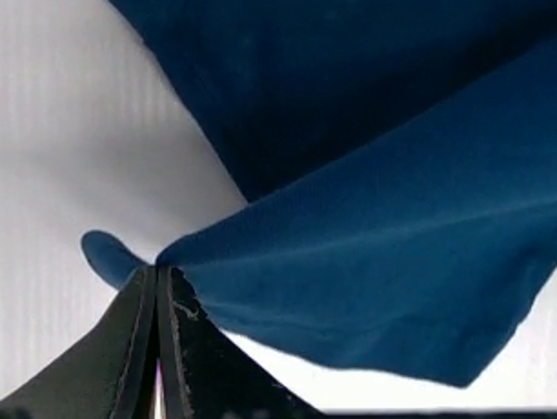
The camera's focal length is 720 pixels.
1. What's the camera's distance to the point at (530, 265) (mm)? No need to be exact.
I'd say 261 mm.
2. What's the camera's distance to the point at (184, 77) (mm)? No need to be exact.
I'd say 234 mm.
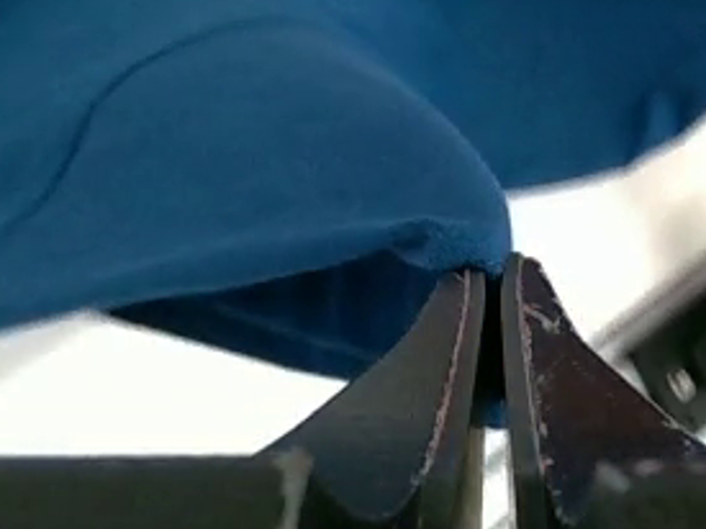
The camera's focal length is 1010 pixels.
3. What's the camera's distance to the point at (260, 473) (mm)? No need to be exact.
I'd say 38 mm.
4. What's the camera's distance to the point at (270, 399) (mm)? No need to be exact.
I'd say 513 mm.
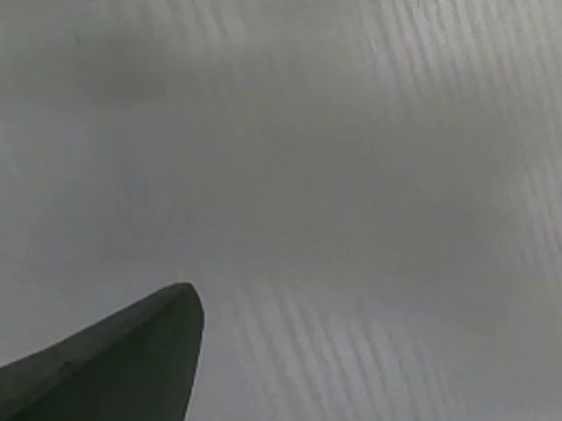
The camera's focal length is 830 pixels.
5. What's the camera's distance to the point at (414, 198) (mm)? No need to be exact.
I'd say 197 mm.
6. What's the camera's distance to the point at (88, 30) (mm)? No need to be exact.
I'd say 190 mm.
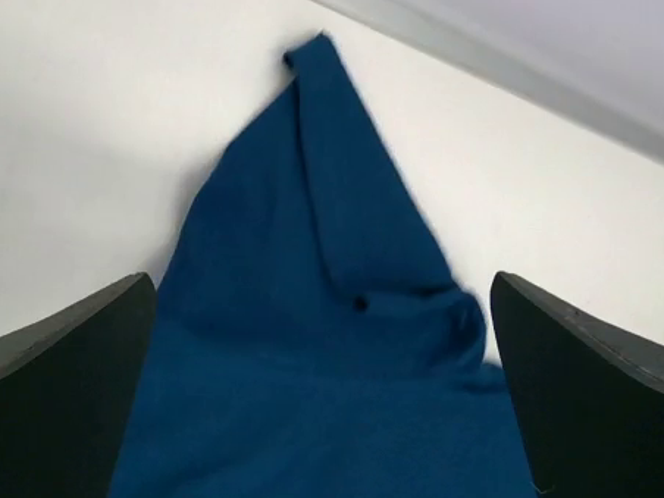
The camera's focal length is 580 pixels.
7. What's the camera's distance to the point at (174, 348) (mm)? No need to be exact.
I'd say 268 mm.
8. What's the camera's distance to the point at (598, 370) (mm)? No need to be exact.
I'd say 93 mm.
